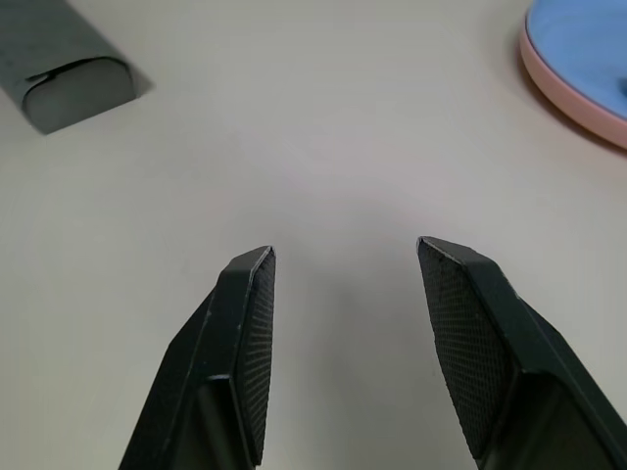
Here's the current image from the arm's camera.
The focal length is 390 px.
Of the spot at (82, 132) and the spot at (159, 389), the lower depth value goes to the spot at (159, 389).
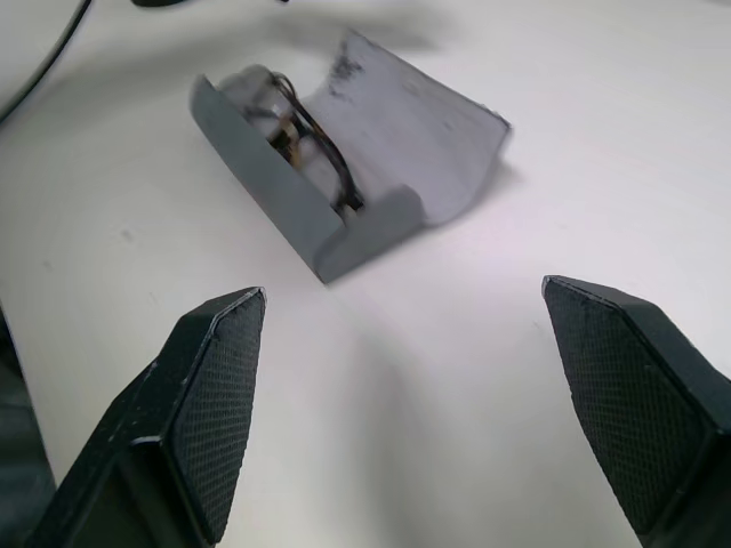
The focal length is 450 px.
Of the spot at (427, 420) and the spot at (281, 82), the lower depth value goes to the spot at (427, 420).
